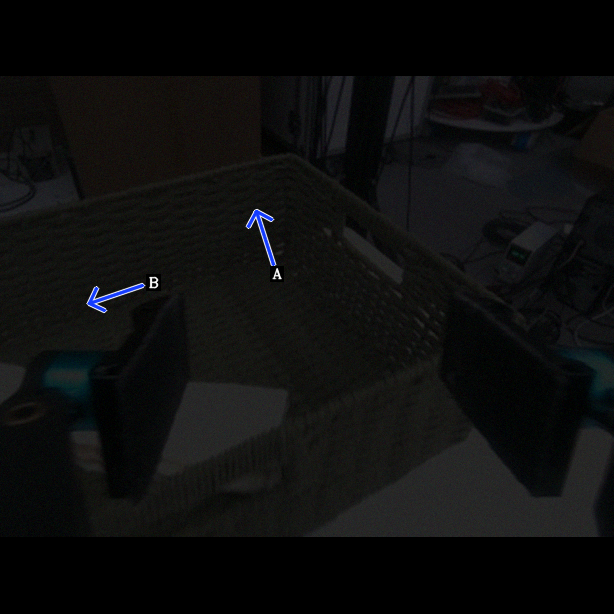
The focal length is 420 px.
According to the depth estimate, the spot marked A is 40.8cm from the camera.
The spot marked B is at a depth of 36.6cm.
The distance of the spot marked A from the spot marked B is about 18.0cm.
